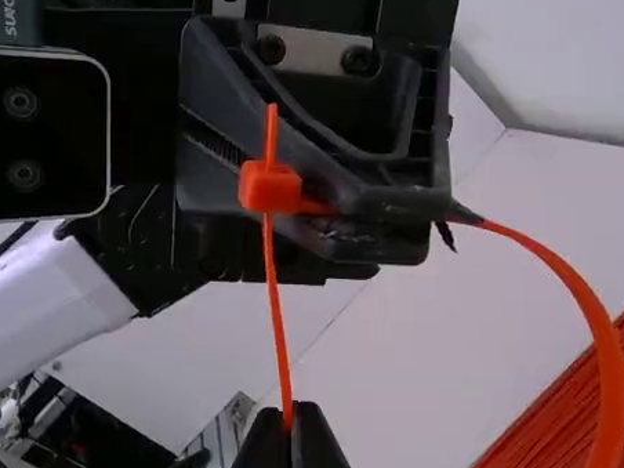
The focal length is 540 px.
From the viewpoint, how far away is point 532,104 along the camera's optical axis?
2.680ft

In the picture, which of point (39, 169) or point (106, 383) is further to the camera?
point (106, 383)

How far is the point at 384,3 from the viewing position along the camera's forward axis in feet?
0.446

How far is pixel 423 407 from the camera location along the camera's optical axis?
2.061ft

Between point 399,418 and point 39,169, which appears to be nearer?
point 39,169

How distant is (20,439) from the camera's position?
5.222 feet

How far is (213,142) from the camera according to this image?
0.122 metres

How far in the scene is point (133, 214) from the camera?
224 mm

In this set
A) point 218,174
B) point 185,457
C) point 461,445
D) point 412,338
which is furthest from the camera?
point 185,457

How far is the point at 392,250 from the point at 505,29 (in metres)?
0.719

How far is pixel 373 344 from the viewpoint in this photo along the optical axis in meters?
0.775

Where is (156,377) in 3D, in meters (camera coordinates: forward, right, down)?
(0.852, -0.248, 0.229)

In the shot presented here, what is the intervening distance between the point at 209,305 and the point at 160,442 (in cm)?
25.5

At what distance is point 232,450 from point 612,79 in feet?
2.287

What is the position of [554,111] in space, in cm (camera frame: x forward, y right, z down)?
(78.1, 34.3, -17.4)

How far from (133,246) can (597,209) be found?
574mm

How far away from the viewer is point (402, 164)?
8.6 centimetres
